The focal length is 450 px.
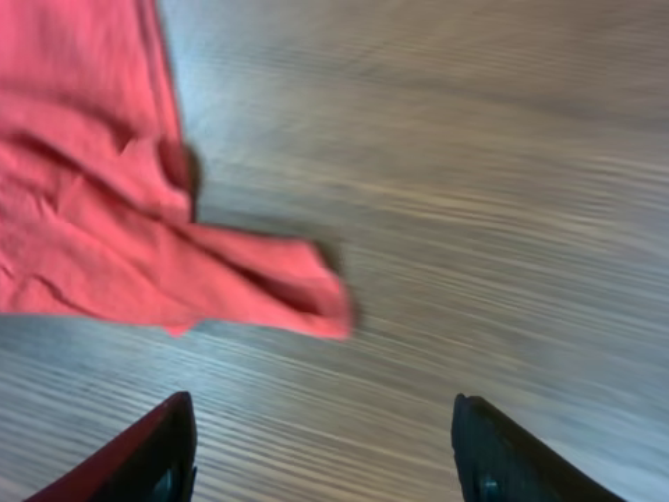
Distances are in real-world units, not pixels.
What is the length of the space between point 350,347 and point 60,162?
17.6 cm

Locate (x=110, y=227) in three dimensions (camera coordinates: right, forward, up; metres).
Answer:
(-0.112, 0.225, 0.012)

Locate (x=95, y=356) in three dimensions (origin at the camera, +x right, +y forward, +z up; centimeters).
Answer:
(-13.6, 25.7, -6.0)

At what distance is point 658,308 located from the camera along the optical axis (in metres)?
0.19

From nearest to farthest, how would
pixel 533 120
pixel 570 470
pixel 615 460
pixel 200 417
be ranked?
1. pixel 570 470
2. pixel 533 120
3. pixel 615 460
4. pixel 200 417

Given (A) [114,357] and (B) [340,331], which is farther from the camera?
(A) [114,357]

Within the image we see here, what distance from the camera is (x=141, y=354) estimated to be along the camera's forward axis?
0.25m

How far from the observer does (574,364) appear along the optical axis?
0.657 feet

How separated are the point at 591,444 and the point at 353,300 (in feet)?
0.42

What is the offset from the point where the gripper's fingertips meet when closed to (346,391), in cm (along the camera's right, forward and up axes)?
(0.6, 13.2, -3.6)

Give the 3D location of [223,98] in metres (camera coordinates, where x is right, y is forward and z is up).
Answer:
(-0.051, 0.209, 0.071)

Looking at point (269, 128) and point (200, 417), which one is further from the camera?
point (200, 417)

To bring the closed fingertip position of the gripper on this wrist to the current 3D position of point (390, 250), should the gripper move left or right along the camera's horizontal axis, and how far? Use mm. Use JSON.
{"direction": "right", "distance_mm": 26}

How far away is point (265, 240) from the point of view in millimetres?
215

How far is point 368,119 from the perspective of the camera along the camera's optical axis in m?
0.20

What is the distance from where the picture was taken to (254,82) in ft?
0.67

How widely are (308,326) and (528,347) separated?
0.10 meters

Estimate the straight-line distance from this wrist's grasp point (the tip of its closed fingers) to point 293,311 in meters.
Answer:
0.12

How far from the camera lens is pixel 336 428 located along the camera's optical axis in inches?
9.15

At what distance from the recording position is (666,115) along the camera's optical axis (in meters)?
0.17

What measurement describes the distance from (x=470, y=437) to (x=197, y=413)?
201 mm

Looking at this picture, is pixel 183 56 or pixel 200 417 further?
pixel 200 417

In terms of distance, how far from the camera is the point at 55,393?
0.884ft

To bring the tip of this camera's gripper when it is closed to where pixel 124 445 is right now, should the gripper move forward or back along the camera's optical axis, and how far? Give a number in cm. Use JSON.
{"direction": "back", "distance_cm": 2.7}

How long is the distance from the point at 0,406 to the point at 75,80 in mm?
208

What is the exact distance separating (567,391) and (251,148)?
182 millimetres

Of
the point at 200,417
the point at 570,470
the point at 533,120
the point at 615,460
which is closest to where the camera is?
the point at 570,470
